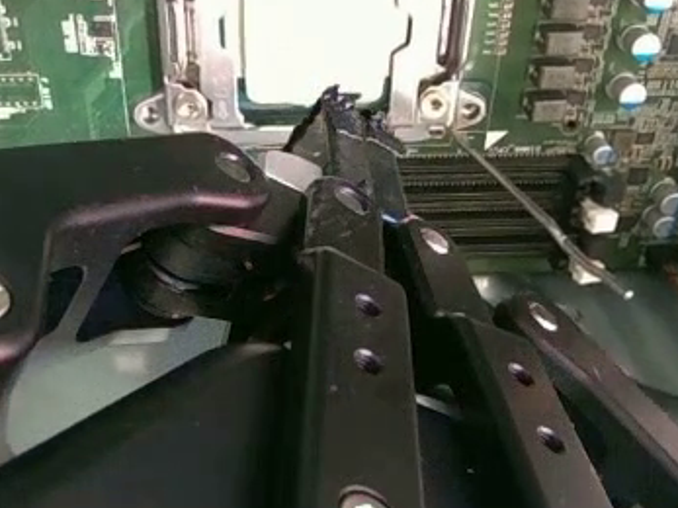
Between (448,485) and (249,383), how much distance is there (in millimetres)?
23

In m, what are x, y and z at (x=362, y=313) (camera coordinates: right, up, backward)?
(0.003, -0.007, -0.091)

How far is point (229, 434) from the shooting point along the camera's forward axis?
75mm

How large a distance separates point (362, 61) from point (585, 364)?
120 mm

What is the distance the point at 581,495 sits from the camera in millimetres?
80

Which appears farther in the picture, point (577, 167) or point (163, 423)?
point (577, 167)

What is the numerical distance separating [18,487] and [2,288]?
0.062ft

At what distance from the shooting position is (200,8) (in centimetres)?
19.6

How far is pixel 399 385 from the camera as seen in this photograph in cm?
8.3

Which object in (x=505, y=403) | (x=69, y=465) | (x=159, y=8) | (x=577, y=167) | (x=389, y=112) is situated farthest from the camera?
(x=577, y=167)

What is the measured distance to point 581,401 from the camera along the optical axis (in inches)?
4.27

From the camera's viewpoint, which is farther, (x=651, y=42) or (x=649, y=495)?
(x=651, y=42)

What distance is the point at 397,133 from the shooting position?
0.756 ft

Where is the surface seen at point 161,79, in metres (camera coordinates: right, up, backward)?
(-0.050, 0.049, -0.214)

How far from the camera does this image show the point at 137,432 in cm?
7.0

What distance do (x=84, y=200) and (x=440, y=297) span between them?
5.1cm

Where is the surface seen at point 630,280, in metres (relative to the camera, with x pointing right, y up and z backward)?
(0.099, -0.009, -0.271)

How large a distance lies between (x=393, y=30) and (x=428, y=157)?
0.047 metres

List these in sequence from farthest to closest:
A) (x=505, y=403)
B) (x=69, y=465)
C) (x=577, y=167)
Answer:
(x=577, y=167) → (x=505, y=403) → (x=69, y=465)

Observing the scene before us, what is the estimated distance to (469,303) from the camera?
11.4cm

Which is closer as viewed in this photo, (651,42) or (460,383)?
(460,383)

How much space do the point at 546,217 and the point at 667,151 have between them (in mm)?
43

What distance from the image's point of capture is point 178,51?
203mm
